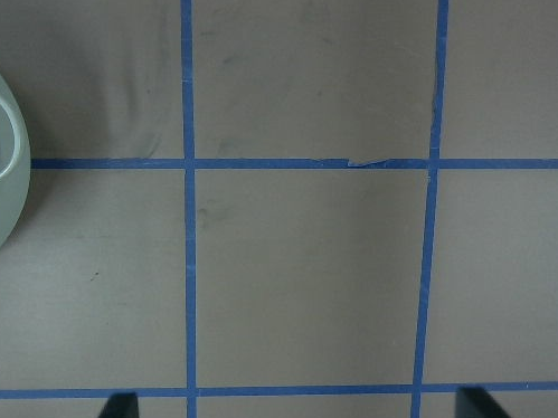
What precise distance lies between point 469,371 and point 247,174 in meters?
0.313

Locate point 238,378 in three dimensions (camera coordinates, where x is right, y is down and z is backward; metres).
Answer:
(-0.042, 0.176, -0.535)

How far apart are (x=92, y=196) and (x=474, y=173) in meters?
0.372

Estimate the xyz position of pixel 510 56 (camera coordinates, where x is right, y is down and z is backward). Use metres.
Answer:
(0.218, -0.144, -0.494)

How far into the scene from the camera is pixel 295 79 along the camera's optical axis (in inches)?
19.03

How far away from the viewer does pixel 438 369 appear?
550 millimetres

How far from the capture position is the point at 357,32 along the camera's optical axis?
1.573ft

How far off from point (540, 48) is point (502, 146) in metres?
0.097

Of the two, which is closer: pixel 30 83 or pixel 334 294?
pixel 30 83

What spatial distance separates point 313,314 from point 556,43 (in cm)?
34.9

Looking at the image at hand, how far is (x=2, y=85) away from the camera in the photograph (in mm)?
398

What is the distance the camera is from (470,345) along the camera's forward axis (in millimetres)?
548

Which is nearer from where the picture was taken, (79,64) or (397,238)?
(79,64)

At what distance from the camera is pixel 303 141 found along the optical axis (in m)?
0.495

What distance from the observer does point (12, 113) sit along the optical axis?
0.367 metres

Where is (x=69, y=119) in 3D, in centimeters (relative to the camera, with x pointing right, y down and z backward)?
(-19.5, -8.4, -47.4)

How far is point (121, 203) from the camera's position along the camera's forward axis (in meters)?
0.492

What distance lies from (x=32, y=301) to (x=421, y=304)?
1.281 ft

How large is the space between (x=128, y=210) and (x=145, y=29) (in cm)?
16.9

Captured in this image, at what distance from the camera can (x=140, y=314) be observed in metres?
0.515

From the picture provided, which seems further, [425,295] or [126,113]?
[425,295]
